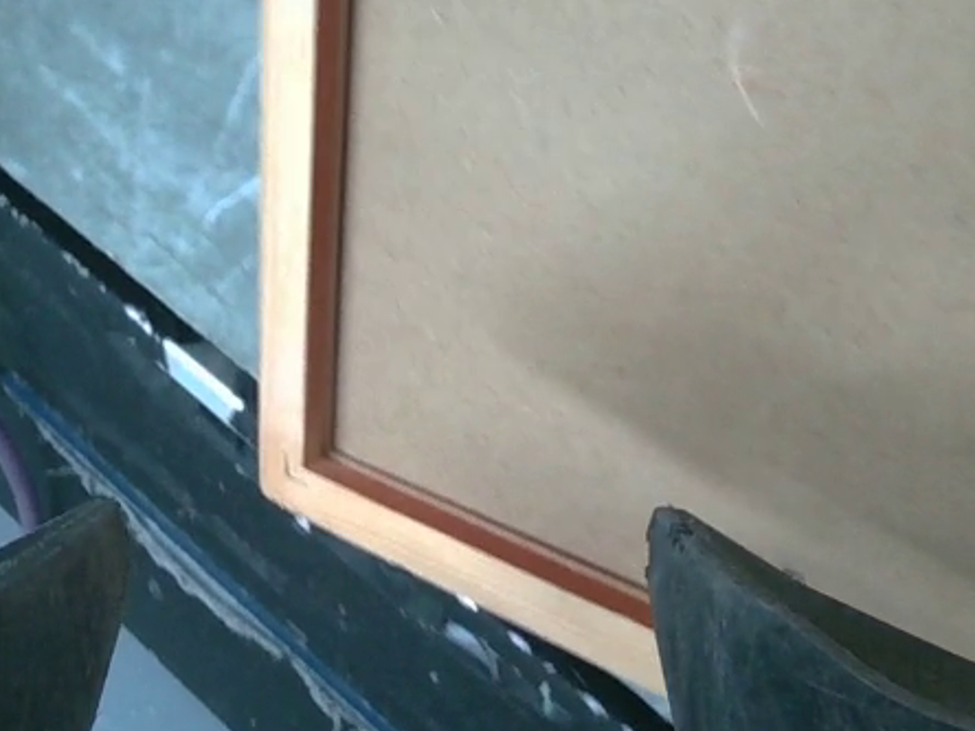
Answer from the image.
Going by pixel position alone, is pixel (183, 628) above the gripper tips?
No.
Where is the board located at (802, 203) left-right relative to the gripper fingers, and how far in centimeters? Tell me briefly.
Around 6.6 centimeters right.
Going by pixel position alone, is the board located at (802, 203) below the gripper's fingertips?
No.
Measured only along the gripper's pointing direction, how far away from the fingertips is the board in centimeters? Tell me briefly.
4.0 centimeters from the fingertips.
